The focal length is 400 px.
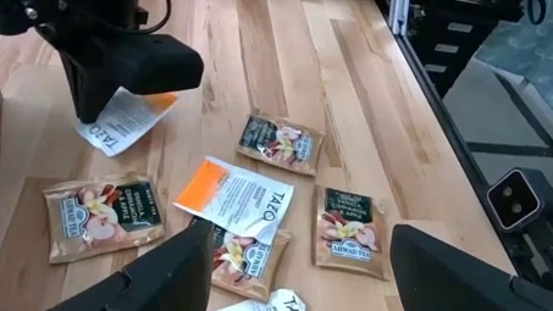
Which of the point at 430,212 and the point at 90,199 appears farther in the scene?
the point at 430,212

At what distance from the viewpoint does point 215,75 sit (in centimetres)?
43.1

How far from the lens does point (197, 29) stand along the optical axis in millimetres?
481

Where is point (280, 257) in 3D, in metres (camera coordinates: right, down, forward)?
(0.003, 0.077, 0.295)

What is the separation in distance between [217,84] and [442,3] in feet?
1.501

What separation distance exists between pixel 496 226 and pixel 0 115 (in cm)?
44.5

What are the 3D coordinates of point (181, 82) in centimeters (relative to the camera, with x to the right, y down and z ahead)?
(-6.9, -5.3, 29.0)

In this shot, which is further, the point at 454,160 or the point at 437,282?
the point at 454,160

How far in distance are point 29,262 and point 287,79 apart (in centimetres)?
30.7

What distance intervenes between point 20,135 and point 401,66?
442 mm

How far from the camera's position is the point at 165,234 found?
291 millimetres

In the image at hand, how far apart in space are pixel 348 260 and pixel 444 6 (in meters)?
0.546

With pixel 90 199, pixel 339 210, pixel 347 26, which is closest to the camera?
pixel 90 199

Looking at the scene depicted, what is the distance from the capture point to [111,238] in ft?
0.909

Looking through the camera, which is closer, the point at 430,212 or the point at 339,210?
the point at 339,210

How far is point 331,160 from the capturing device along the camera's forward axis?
0.381 meters

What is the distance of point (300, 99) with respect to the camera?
43.5 centimetres

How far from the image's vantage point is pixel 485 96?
2223 millimetres

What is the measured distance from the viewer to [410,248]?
3.72 inches

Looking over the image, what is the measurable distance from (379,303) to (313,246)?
6.4 centimetres

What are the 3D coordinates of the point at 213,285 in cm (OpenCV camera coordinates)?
(-4.4, 9.1, 27.2)

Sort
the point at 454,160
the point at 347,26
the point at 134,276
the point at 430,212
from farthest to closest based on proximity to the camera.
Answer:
the point at 347,26 > the point at 454,160 > the point at 430,212 > the point at 134,276

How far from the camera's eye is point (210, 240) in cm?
9.7
